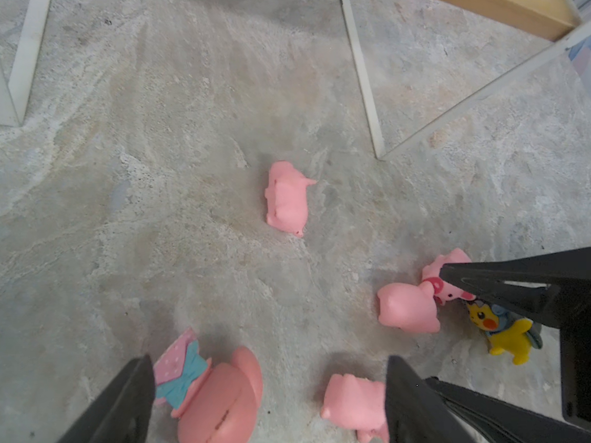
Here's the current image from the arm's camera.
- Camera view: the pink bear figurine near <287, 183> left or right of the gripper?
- Right
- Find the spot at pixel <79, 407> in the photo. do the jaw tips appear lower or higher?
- Higher
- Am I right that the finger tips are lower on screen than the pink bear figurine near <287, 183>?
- Yes
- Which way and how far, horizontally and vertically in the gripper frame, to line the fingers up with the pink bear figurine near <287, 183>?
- Right by 1.3cm, down by 2.7cm
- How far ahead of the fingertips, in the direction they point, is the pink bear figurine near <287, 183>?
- About 14.7cm
